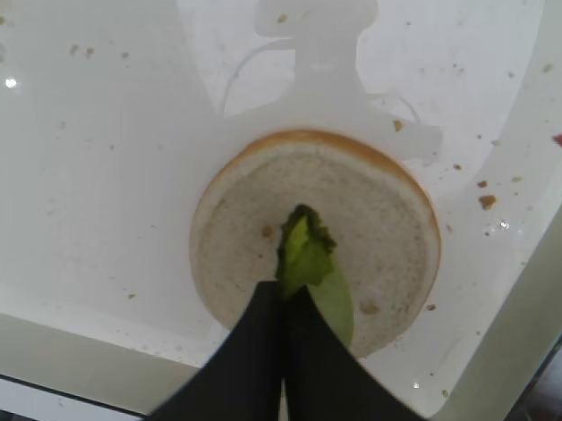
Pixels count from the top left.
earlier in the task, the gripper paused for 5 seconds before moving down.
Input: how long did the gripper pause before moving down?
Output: it paused for 5 seconds.
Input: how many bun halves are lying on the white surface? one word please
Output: one
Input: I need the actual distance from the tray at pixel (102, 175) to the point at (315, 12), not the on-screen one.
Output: roughly 9.9 cm
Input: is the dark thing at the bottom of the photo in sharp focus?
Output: no, it looks blurry and very dark.
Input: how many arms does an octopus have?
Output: an octopus has eight arms.
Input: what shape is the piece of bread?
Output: round, like a disc
